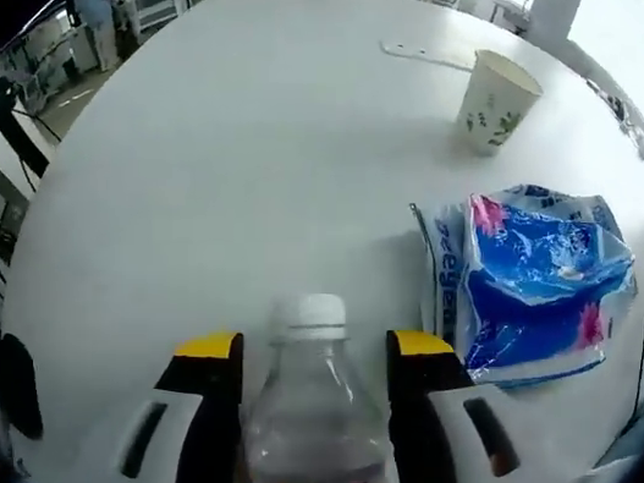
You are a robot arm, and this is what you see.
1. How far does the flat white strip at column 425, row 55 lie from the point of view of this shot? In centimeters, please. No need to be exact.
28 cm
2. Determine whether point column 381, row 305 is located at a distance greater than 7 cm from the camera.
Yes
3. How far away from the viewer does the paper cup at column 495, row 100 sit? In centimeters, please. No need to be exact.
14 cm
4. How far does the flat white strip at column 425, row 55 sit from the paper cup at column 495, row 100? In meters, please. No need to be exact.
0.21 m
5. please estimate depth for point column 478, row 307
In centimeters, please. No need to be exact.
10 cm
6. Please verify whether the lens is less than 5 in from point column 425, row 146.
No
